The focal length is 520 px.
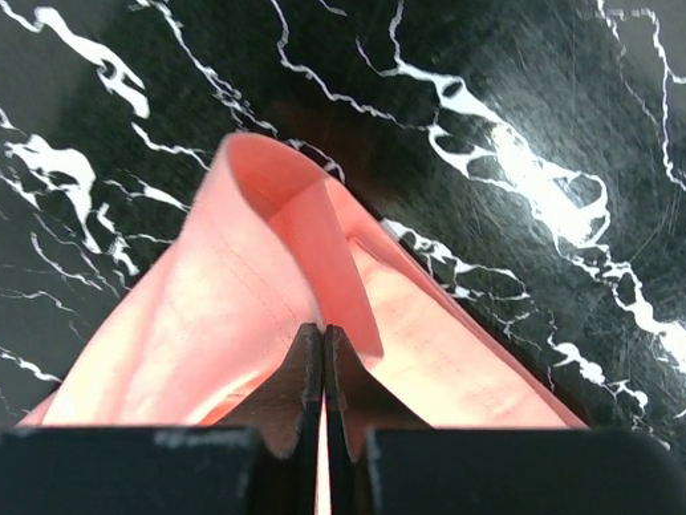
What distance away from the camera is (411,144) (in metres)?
0.20

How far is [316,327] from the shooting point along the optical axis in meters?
0.15

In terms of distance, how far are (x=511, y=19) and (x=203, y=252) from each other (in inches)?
5.00

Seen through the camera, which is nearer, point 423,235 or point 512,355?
point 423,235

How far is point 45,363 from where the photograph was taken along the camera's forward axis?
279 mm

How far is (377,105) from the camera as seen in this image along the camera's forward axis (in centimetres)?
19.0

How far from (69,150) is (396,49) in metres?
0.14

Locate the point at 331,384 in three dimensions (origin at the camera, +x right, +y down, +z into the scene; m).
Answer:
(-0.002, 0.025, 0.101)

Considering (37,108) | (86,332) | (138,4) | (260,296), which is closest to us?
(260,296)

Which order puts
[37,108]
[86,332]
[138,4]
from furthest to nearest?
[86,332] > [37,108] > [138,4]

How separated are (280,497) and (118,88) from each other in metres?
0.20

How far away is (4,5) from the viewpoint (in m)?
0.19

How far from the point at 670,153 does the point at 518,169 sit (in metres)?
0.05

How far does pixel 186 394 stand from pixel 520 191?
144 mm

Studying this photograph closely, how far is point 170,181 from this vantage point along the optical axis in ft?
0.71

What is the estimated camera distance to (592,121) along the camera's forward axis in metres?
0.18

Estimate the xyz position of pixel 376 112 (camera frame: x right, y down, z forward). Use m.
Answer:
(0.012, -0.053, 0.191)

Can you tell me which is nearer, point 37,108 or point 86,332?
point 37,108

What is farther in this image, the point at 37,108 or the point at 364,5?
the point at 37,108

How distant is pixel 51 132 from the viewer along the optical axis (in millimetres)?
214

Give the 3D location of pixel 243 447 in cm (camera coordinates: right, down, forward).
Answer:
(-0.7, 1.3, 3.5)

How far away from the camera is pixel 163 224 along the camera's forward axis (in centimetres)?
22.7

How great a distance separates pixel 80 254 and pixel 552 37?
216mm
